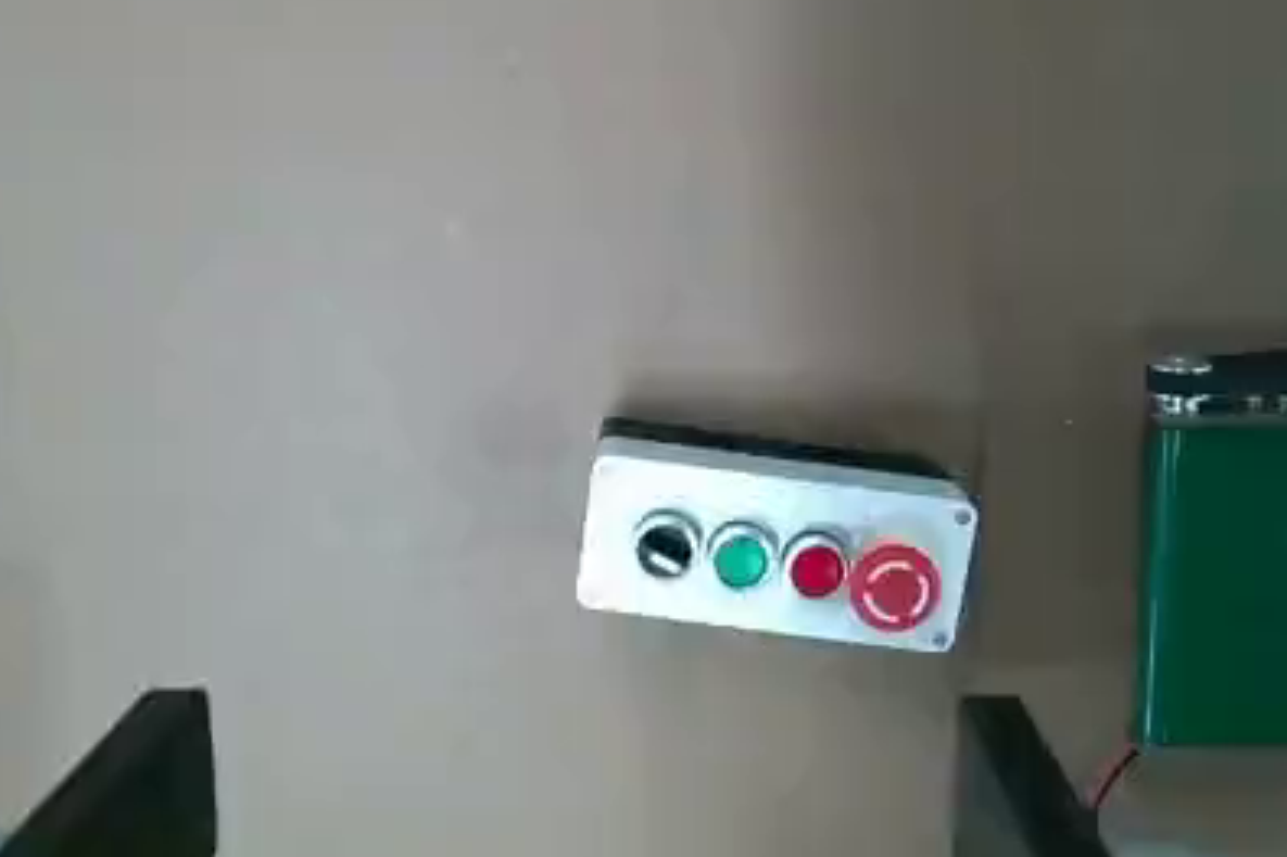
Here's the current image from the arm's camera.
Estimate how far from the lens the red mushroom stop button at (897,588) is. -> Its depth is about 54.0 centimetres.
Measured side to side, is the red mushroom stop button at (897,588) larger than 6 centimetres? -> no
